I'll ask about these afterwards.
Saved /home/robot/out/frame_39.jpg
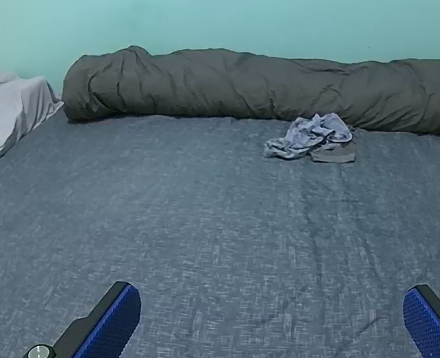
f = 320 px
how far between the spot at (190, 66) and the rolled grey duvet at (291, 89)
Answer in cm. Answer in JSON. {"answer_cm": 35.9}
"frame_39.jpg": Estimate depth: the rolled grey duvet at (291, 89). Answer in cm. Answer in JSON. {"answer_cm": 101.6}
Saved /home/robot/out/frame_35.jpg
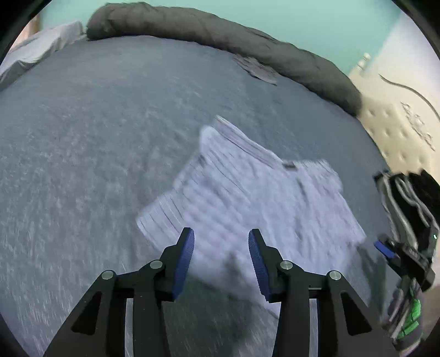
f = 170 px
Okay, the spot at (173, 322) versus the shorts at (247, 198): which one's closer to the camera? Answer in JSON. {"answer": "spot at (173, 322)"}
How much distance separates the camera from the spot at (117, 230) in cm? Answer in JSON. {"answer_cm": 15.4}
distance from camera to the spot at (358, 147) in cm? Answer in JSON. {"answer_cm": 58.9}
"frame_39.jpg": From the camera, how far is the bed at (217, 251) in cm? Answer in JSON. {"answer_cm": 57.9}
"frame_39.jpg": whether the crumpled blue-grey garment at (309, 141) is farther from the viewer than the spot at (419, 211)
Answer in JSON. {"answer": true}
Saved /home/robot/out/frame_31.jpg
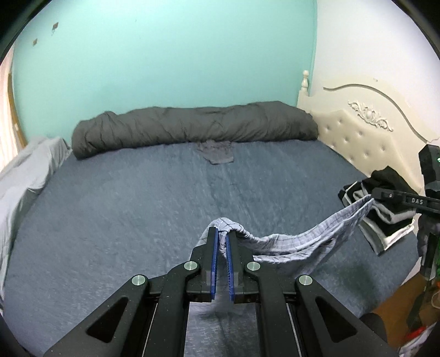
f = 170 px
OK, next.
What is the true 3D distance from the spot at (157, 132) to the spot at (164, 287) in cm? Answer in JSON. {"answer_cm": 98.2}
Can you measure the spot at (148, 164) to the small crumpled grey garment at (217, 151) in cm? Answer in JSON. {"answer_cm": 38.3}
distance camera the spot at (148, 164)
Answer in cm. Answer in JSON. {"answer_cm": 81.2}
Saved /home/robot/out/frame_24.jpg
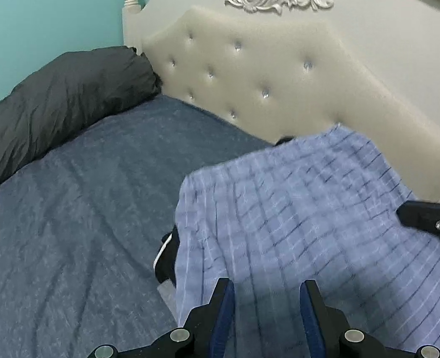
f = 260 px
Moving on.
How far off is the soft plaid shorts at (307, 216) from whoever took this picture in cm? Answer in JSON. {"answer_cm": 15.0}
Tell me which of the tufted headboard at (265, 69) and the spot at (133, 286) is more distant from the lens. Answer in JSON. {"answer": "tufted headboard at (265, 69)"}
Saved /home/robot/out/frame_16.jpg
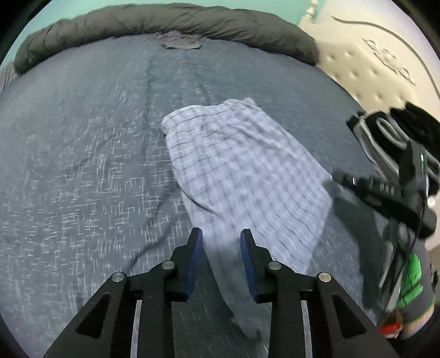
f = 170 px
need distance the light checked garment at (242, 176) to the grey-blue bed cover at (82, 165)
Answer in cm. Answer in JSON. {"answer_cm": 18.9}
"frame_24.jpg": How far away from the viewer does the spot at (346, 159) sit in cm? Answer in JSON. {"answer_cm": 18.3}
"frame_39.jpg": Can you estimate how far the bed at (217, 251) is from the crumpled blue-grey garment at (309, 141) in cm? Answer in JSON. {"answer_cm": 46.1}
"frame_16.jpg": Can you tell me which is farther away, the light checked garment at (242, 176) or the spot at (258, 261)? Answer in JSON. {"answer": "light checked garment at (242, 176)"}
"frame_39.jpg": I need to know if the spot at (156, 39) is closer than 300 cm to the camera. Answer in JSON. {"answer": true}
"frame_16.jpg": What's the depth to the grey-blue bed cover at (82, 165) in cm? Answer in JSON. {"answer_cm": 14.5}
